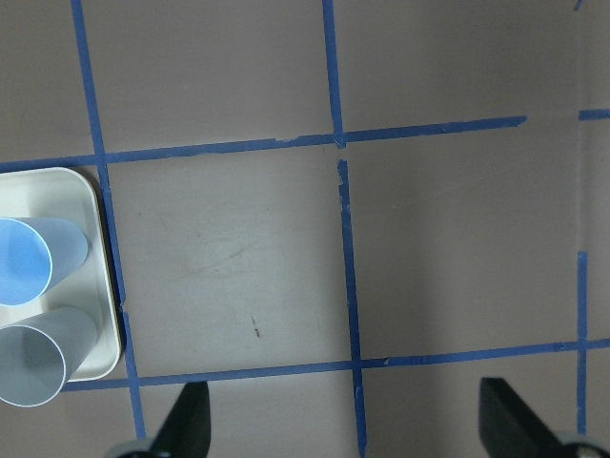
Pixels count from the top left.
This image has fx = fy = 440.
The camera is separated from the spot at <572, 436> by 0.482 m.
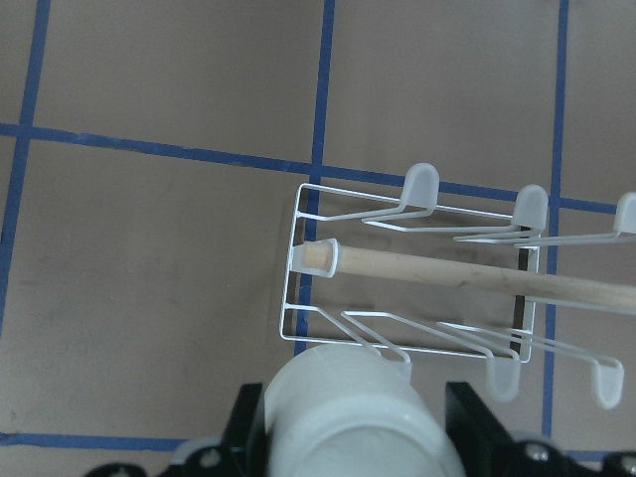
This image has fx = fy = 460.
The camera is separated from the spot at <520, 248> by 0.432 m.
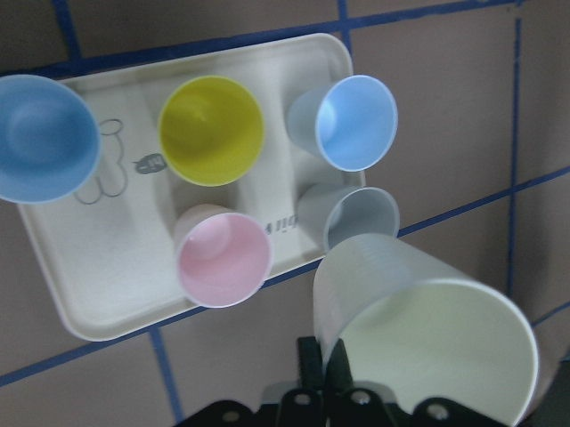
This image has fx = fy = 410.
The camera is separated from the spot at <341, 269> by 0.174 m.
